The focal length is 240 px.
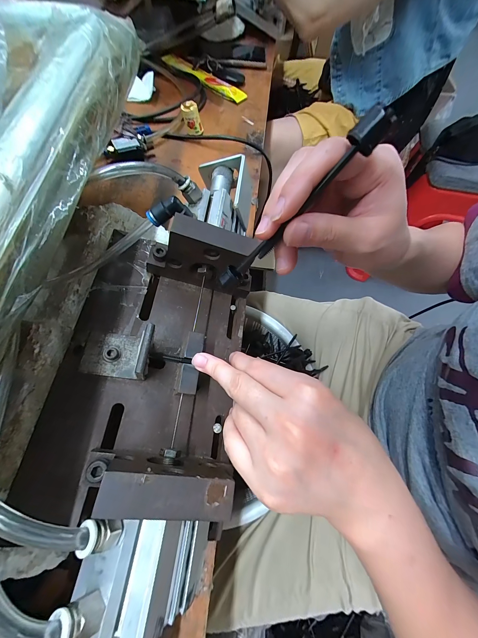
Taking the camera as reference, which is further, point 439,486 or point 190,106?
point 190,106

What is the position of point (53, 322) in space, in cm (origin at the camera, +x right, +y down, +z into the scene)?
(-16.1, 0.3, 20.7)

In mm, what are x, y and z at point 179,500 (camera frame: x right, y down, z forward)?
(-32, 96, 126)

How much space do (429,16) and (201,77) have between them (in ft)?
1.482

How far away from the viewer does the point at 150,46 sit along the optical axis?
0.460 metres

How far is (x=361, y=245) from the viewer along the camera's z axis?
0.146m

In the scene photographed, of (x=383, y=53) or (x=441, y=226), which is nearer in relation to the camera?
(x=441, y=226)

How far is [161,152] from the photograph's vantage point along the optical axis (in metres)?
0.376

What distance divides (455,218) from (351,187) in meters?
1.022

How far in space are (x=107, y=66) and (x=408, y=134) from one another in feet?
2.659

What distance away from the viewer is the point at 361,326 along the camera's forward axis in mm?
412

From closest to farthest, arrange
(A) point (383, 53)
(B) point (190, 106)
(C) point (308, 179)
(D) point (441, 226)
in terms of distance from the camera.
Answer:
(C) point (308, 179)
(D) point (441, 226)
(B) point (190, 106)
(A) point (383, 53)

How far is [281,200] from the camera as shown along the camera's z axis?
12.5 cm

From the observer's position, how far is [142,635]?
109 mm

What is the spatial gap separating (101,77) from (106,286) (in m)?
0.166

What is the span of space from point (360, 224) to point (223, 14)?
513 millimetres

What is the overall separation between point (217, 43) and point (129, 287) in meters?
0.727

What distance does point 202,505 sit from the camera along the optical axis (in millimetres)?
129

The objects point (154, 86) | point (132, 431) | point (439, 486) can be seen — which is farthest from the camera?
point (154, 86)

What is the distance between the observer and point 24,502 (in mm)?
156

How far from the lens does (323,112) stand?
23.20 inches

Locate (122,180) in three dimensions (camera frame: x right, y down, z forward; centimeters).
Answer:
(-17.1, -20.1, 34.8)

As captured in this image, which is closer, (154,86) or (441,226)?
(441,226)
